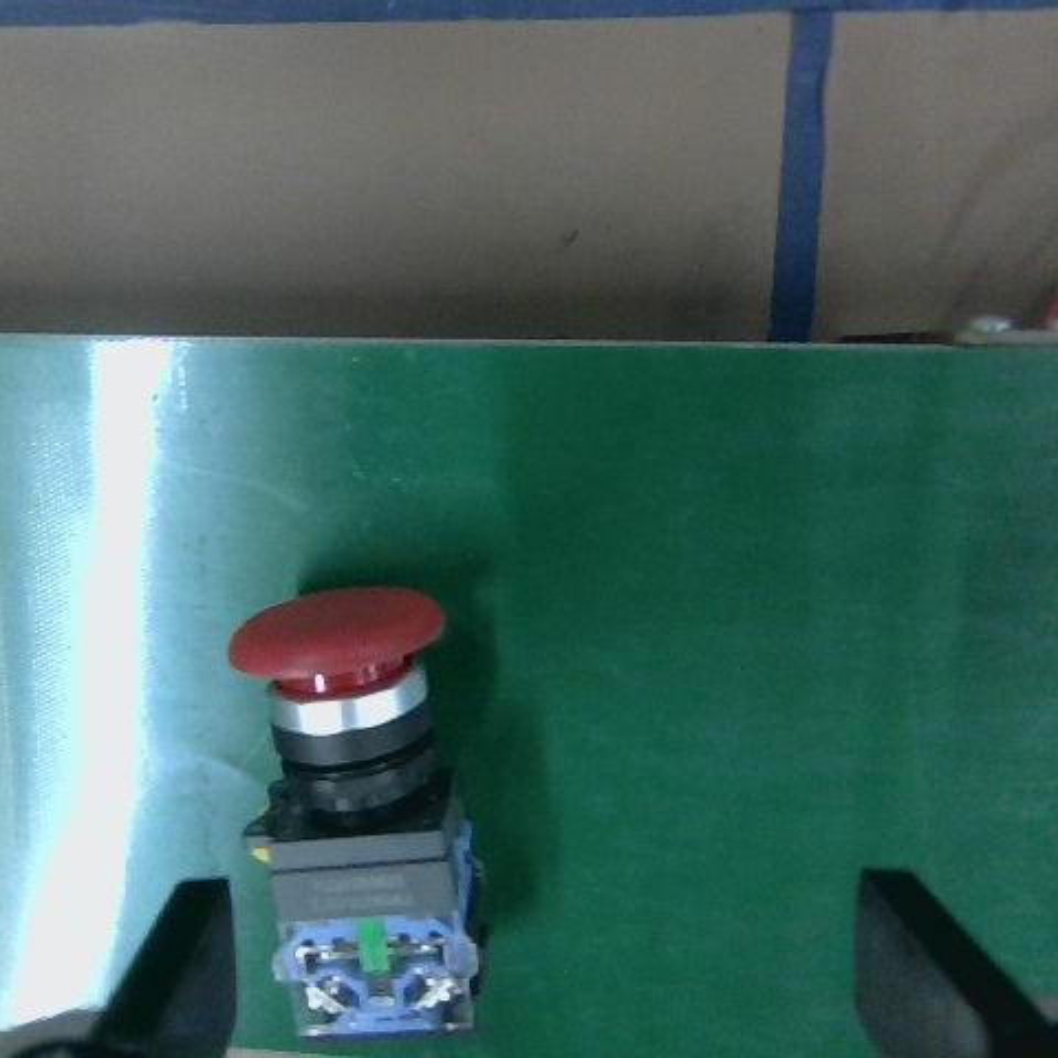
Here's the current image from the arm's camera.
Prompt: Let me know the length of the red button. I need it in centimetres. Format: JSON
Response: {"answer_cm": 3.6}

